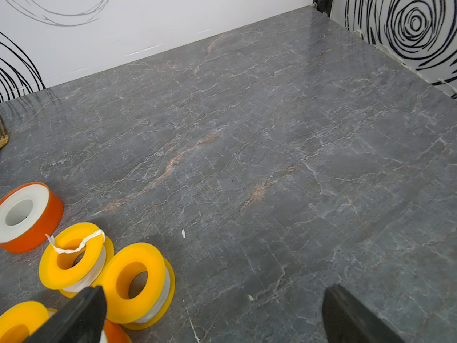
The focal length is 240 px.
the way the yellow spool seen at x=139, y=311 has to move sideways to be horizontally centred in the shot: right.
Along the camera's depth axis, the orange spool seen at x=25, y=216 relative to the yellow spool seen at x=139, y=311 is farther.
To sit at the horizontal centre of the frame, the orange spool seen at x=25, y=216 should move right.
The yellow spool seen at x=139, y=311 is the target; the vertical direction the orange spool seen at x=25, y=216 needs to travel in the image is down.
